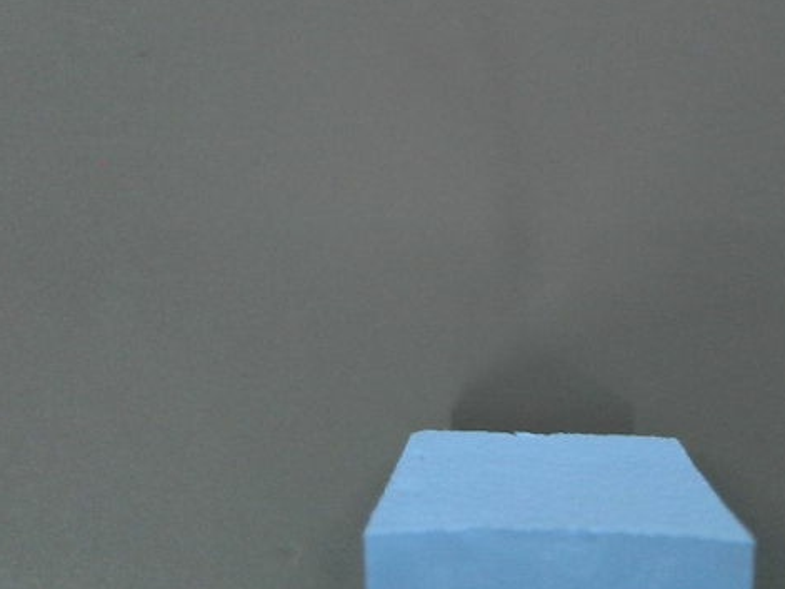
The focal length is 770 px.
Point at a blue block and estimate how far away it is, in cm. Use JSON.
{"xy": [484, 519], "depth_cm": 12.3}
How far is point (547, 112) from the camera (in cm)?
19.8
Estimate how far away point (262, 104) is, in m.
0.201
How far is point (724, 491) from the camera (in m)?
0.191
